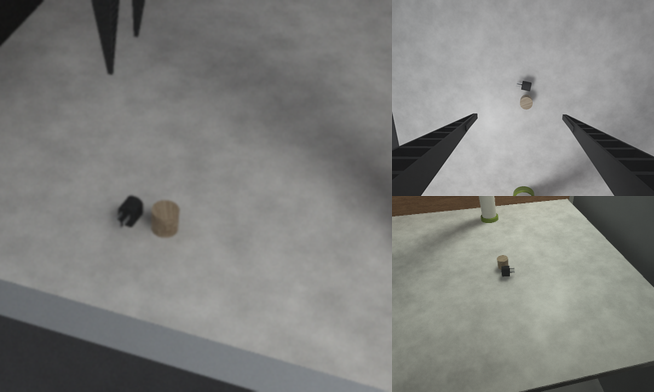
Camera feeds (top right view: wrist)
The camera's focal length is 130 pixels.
Q: I'd like the distance from the camera to the plug located at x=525, y=86.
A: around 37.7 cm
Q: What's the z-distance of pixel x=428, y=100 from the camera?
A: around 43.1 cm
Q: What's the range from the camera to the cylinder located at x=526, y=102?
A: around 38.9 cm
Q: Depth to pixel x=573, y=13, please.
A: around 36.2 cm
Q: How far does pixel x=524, y=52 lie from the point of view of this shot?
A: around 38.9 cm
Q: depth of pixel x=523, y=56
A: around 39.3 cm
Q: Depth of pixel x=566, y=111 from the viewer?
A: around 43.4 cm
